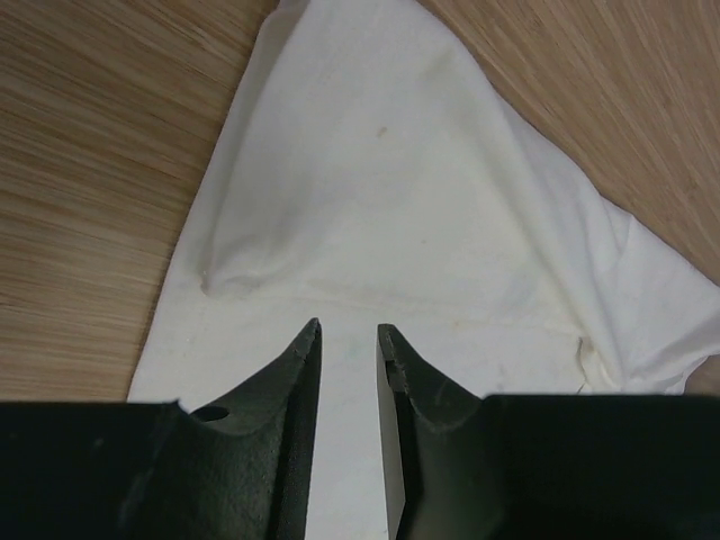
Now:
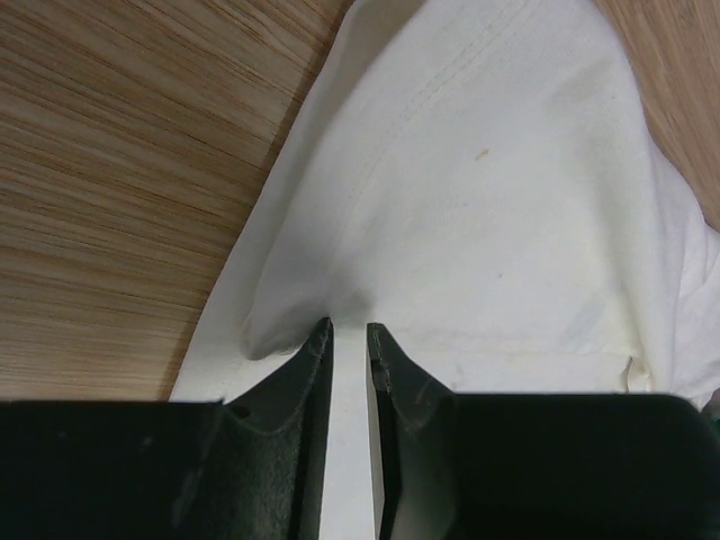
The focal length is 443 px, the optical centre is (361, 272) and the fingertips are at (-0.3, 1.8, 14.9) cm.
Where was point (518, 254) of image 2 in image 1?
[437, 222]
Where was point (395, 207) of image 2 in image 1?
[321, 175]
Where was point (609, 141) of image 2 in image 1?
[474, 115]
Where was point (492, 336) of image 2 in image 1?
[430, 301]
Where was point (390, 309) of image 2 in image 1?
[329, 268]
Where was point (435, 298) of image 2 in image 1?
[370, 258]
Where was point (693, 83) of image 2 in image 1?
[562, 81]
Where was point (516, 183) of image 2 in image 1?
[421, 158]
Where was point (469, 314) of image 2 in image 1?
[404, 275]
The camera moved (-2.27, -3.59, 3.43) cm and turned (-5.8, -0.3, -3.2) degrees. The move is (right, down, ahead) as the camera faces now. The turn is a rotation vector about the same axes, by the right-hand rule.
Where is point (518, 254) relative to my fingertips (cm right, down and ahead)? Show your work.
Match in image 1: (437, 222)
Lens distortion: small
With the camera's turn undone = (437, 222) rotated by (5.8, 0.3, 3.2) degrees = (445, 180)
Parallax in y = 180 - 254 = -74 px
Pixels from centre = 180 - 272 = -92 px
Depth = (focal length · move down - pixels from centre · move ahead) / parallax = (443 · (-3.59) - (-92) · 3.43) / (-74) = (-1590.37 - (-315.56)) / (-74) = -1274.81 / (-74) = 17.2 cm
Right of the camera = (x - centre x) · depth / focal length = (518 - 361) · 17.2 / 443 = 6.1 cm
Down from the camera = (y - centre y) · depth / focal length = (254 - 272) · 17.2 / 443 = -0.7 cm
Offset = (right, down, depth) - fingertips = (6.1, -0.7, 17.2) - (-0.3, 1.8, 14.9) = (6.4, -2.5, 2.3) cm
Between the fingers? no
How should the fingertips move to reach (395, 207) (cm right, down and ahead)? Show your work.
Match in image 1: (321, 175)
Lens distortion: small
With the camera's turn undone = (321, 175) rotated by (5.8, 0.3, 3.2) degrees = (329, 125)
Parallax in y = 125 - 207 = -82 px
Pixels from centre = 125 - 272 = -147 px
Depth = (focal length · move down - pixels from centre · move ahead) / parallax = (443 · (-3.59) - (-147) · 3.43) / (-82) = (-1590.37 - (-504.21)) / (-82) = -1086.16 / (-82) = 13.2 cm
Right of the camera = (x - centre x) · depth / focal length = (395 - 361) · 13.2 / 443 = 1.0 cm
Down from the camera = (y - centre y) · depth / focal length = (207 - 272) · 13.2 / 443 = -1.9 cm
Offset = (right, down, depth) - fingertips = (1.0, -1.9, 13.2) - (-0.3, 1.8, 14.9) = (1.3, -3.7, -1.7) cm
Between the fingers? no
